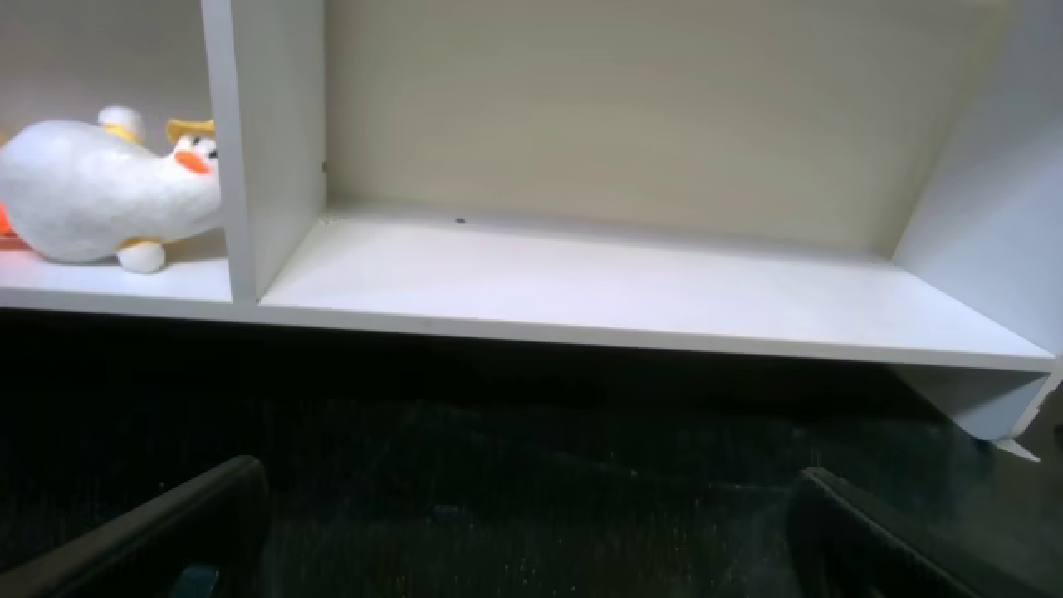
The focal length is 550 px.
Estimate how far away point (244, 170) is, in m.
0.267
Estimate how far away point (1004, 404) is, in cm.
41.5
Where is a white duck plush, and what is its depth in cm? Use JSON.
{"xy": [105, 191], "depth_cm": 28.6}
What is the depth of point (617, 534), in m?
0.303
